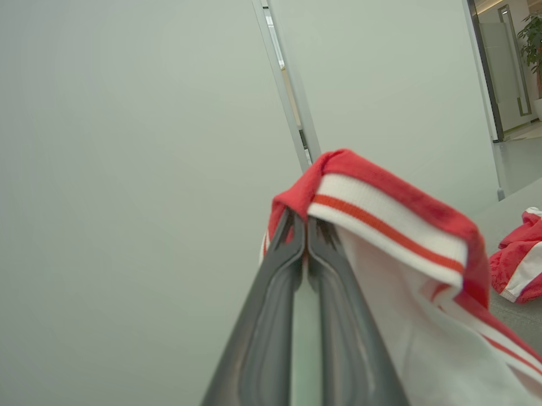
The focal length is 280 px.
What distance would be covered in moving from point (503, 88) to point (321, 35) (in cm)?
425.8

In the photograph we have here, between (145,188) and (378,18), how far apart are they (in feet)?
3.152

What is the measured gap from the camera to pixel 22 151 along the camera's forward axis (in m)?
0.603

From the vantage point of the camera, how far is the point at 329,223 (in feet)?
0.284

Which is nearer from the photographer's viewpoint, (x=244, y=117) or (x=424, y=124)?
(x=244, y=117)

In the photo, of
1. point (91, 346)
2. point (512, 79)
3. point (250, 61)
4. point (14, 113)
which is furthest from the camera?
point (512, 79)

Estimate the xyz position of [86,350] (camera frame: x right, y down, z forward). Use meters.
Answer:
(-0.419, 0.336, 0.660)

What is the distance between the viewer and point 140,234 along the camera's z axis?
27.38 inches

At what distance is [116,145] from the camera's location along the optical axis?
0.667 meters

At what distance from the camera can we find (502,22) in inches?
137.12

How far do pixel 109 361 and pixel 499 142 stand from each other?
4684 mm

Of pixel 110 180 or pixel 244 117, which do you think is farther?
pixel 244 117

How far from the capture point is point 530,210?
458 millimetres

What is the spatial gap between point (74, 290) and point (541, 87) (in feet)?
18.312

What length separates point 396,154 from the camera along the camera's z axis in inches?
38.28

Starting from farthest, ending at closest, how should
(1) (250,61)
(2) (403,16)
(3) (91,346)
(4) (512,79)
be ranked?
1. (4) (512,79)
2. (2) (403,16)
3. (1) (250,61)
4. (3) (91,346)

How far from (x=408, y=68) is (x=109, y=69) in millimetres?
974

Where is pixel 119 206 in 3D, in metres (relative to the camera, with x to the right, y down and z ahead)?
(-0.352, 0.007, 0.676)

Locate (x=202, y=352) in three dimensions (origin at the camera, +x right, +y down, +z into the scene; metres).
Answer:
(-0.178, 0.392, 0.752)

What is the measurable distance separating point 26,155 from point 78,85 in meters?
0.185

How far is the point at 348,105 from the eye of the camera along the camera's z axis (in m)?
0.896

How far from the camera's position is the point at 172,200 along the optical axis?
28.31 inches
